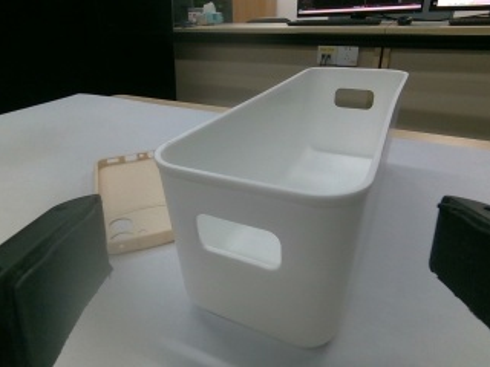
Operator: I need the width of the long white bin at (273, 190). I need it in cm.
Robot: About 9.3 centimeters.
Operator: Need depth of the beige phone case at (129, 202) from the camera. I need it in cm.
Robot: About 30.3 centimeters.
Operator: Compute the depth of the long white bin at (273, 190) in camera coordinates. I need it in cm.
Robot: About 12.3 centimeters.
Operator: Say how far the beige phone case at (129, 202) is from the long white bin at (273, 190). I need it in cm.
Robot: About 21.2 centimeters.
